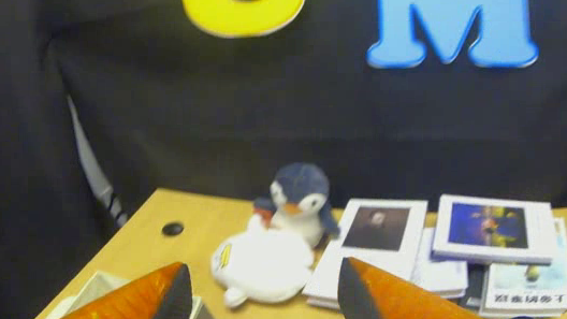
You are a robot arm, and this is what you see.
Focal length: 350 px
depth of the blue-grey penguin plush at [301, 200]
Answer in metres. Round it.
Close to 0.59m.

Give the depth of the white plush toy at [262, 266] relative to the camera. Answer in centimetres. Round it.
I'd say 56cm.

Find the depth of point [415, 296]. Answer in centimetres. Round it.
Looks like 12cm.

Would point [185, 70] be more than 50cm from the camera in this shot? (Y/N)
Y.

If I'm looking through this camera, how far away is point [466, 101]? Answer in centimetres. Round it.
Roughly 65cm from the viewpoint.

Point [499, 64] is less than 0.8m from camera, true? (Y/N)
Y.

